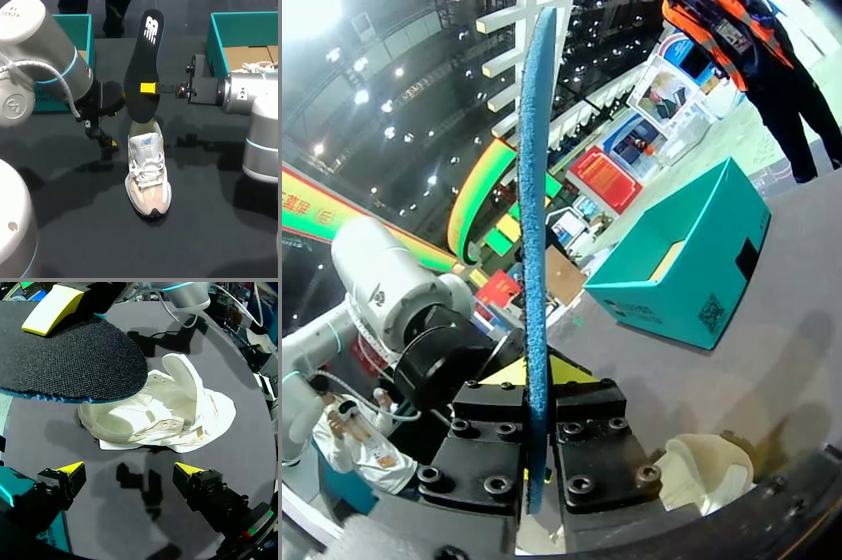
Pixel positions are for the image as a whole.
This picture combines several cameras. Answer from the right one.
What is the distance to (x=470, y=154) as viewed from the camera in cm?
666.1

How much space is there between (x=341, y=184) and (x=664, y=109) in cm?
846.1

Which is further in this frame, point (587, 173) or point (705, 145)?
point (587, 173)

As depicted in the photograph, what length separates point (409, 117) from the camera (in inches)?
161.47

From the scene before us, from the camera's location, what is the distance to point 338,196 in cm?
356.5

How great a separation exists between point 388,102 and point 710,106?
7322mm

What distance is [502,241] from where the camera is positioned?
753.5 cm

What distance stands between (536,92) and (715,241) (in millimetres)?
327

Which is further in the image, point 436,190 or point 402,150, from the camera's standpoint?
point 436,190

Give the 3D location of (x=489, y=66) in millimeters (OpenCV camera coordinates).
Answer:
(-1693, -5349, 4299)

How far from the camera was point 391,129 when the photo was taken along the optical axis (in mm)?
3939

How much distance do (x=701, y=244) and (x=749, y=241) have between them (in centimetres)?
12.2

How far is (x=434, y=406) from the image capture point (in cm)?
14.9

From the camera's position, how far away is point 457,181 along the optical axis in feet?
23.018

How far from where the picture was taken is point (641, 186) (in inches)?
265.36

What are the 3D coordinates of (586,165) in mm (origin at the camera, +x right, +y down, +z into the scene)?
(787, -3506, 7008)

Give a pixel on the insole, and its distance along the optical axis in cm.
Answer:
[536,232], 7.0 cm

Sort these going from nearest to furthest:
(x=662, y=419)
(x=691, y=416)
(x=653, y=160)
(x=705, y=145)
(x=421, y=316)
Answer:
(x=421, y=316) → (x=691, y=416) → (x=662, y=419) → (x=705, y=145) → (x=653, y=160)
